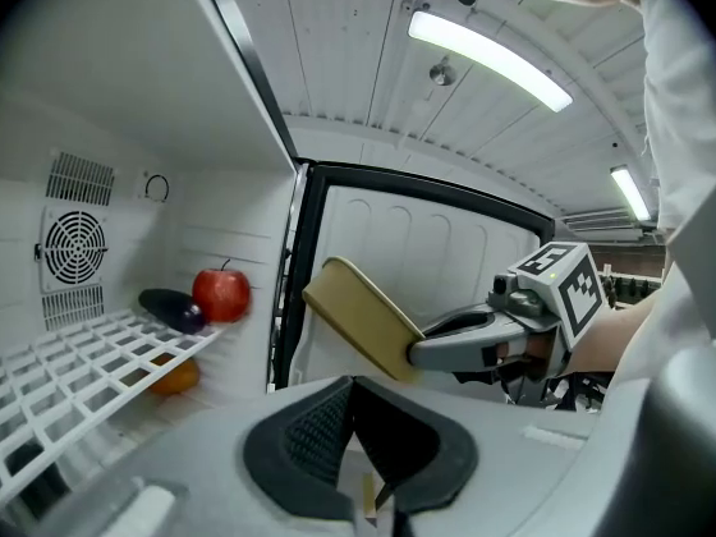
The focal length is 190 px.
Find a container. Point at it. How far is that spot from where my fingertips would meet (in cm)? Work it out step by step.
Where the fingertips would meet: pixel (365, 371), depth ≈ 11.0 cm
Container: pixel (359, 319), depth ≈ 17.0 cm
Ahead = object depth − fingertip depth = 17.0 − 11.0 = 6.0 cm
Right of the fingertips ≈ -0.1 cm
Down from the fingertips ≈ -2.1 cm
Distance = √(ahead² + right² + down²) = √(6.0² + (-0.1)² + (-2.1)²) = 6.4 cm
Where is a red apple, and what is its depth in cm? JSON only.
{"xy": [223, 294], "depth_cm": 21.4}
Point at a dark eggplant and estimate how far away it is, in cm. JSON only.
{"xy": [175, 308], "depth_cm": 17.3}
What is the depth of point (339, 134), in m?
2.193
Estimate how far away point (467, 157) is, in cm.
226.6
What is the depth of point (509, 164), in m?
2.008
